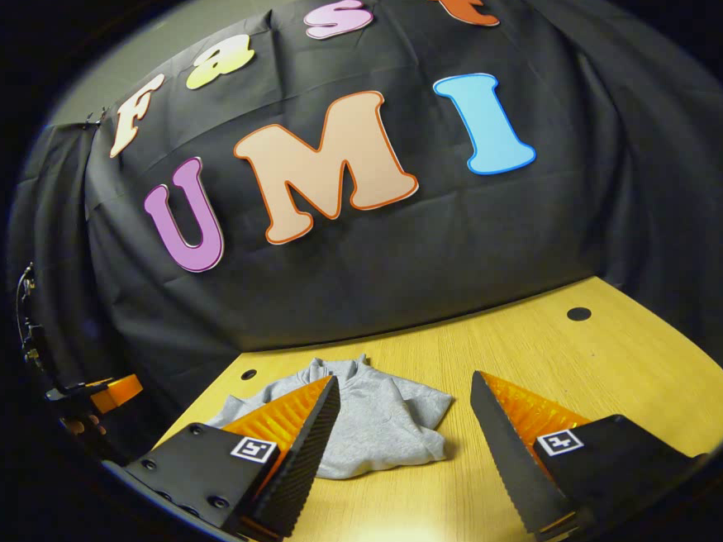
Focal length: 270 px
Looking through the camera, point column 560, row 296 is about 50.8 cm away.
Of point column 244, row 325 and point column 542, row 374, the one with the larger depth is point column 244, row 325.
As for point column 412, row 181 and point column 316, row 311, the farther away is point column 316, row 311.
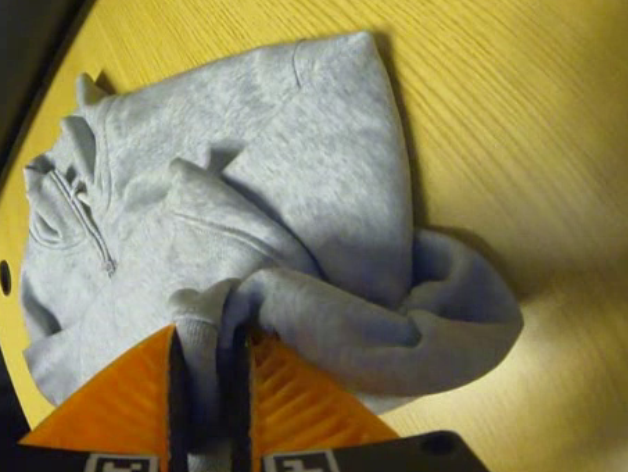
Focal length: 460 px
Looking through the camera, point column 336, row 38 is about 17.4 cm away.
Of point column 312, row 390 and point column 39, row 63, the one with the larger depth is point column 39, row 63.
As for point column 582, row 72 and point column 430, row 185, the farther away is point column 430, row 185.
